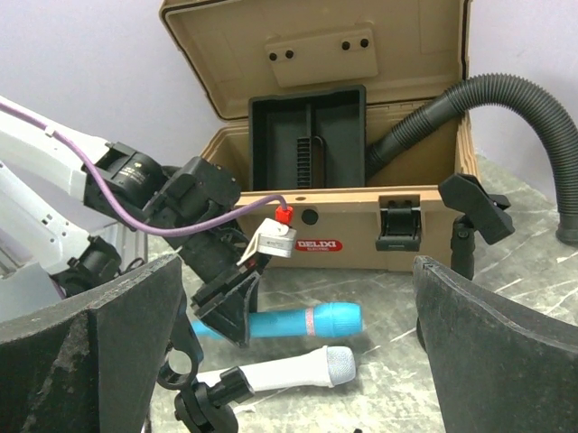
When the black knob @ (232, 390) is the comparison point, does the blue microphone sit closer to the camera or farther from it?
farther
The black knob is fixed in place; which horizontal direction should the blue microphone be shifted to reach it?
left
